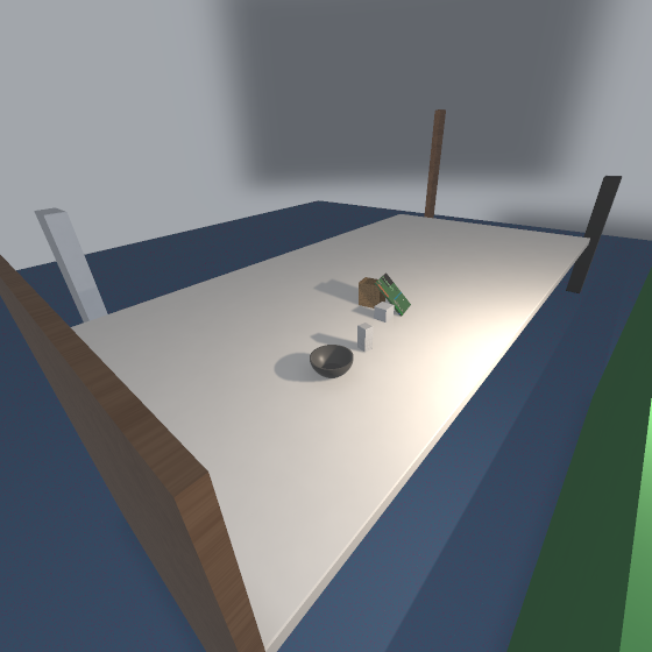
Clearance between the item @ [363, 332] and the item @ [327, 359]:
0.05 m
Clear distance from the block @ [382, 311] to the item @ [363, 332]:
0.12 m
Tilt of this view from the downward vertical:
60 deg
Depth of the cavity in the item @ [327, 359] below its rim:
0.03 m
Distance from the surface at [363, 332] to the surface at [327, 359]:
0.10 m
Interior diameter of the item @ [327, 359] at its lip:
0.08 m
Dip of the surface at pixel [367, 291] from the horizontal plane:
90 deg
